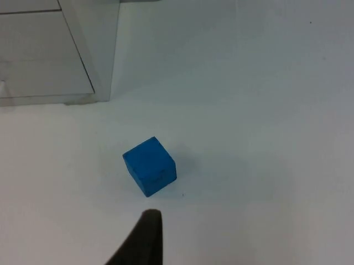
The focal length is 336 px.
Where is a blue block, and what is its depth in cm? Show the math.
Location: (149, 166)
Endpoints: (137, 145), (164, 186)
Size in the image = sqrt((164 - 137)^2 + (186 - 145)^2) = 49 px
Actual size: about 6.6 cm
Depth = focal length * actual size / size in the image = 336 * 6.6 / 49 = 45.3 cm
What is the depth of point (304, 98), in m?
0.519
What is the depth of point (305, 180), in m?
0.447
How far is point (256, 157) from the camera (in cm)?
46.9
